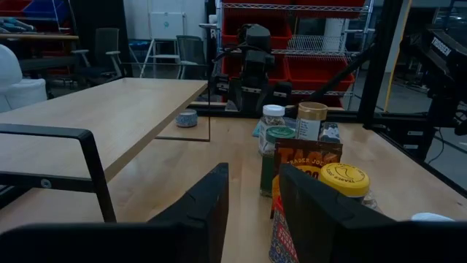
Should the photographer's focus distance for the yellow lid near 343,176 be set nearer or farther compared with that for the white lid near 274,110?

nearer

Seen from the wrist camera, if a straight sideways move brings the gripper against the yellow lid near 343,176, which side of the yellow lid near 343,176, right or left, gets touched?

left

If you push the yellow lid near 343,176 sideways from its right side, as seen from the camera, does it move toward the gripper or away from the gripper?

toward the gripper

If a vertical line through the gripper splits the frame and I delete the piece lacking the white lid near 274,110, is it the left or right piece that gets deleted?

left

